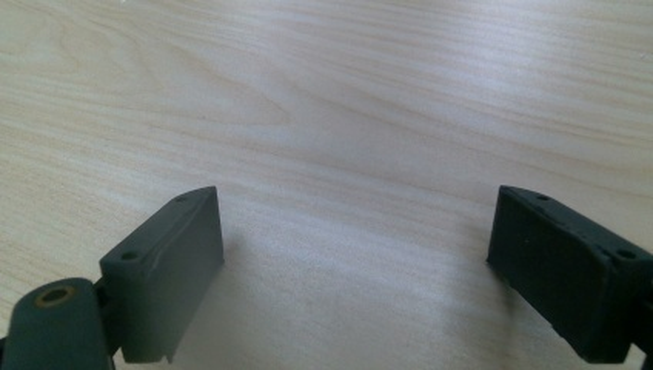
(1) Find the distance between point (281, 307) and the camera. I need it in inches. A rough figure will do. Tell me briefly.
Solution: About 4 in from the camera.
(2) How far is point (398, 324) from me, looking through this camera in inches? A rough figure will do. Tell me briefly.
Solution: Looks like 4 in.
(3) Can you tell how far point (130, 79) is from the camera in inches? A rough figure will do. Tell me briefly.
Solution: Roughly 5 in from the viewpoint.
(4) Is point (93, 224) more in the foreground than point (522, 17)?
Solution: Yes
